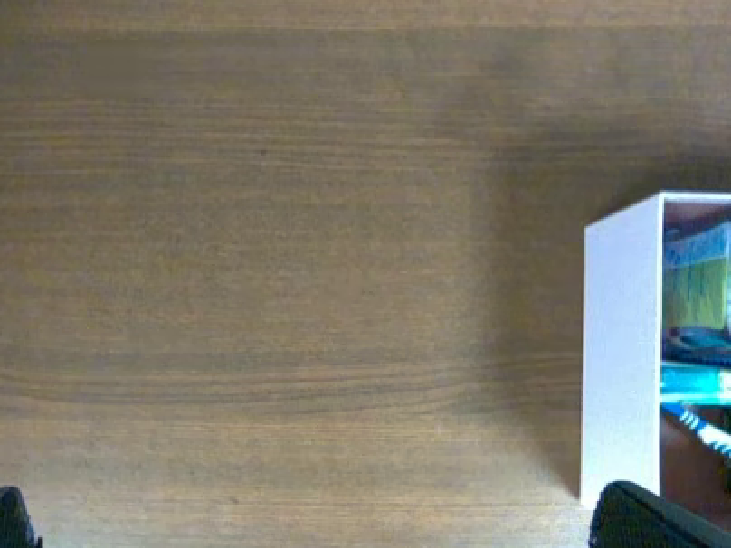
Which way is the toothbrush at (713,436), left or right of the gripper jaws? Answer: Right.
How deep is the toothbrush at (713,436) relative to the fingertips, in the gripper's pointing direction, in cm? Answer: 22.7 centimeters.
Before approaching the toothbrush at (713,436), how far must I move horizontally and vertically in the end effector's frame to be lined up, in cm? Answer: 24.9 centimeters right; 16.4 centimeters down.
